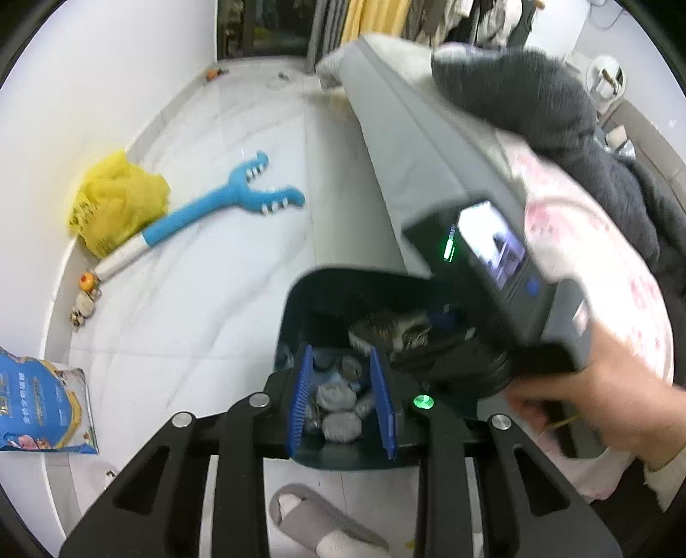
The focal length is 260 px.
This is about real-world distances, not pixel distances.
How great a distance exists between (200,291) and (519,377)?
2.008 feet

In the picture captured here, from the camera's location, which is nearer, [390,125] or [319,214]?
[390,125]

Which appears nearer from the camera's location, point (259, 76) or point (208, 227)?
point (208, 227)

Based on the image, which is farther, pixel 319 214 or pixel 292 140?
pixel 292 140

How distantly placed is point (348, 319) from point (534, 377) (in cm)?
33.3

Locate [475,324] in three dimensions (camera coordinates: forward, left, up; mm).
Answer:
(116, -65, -19)

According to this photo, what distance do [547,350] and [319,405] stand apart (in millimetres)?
426

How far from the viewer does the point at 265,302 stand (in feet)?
1.863

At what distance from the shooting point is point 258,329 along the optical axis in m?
0.535

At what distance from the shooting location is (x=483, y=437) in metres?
0.062

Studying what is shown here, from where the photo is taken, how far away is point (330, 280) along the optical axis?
1.039ft

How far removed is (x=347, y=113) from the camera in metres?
1.072

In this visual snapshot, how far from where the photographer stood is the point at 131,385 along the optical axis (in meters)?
0.412

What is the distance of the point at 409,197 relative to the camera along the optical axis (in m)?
0.418

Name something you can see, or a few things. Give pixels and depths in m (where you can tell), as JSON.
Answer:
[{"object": "blue pet-food pouch", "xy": [42, 407]}, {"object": "yellow plastic bag", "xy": [116, 201]}, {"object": "blue forked toy", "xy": [231, 194], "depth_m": 0.657}, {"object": "grey slipper", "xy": [317, 524]}, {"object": "dark teal trash bin", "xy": [299, 301], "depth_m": 0.306}, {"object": "bed", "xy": [429, 172], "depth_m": 0.355}]

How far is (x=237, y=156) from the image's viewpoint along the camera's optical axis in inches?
31.57

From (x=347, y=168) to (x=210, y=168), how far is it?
1.554 feet

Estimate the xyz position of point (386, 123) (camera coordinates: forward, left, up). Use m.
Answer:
(0.490, -0.097, 0.350)
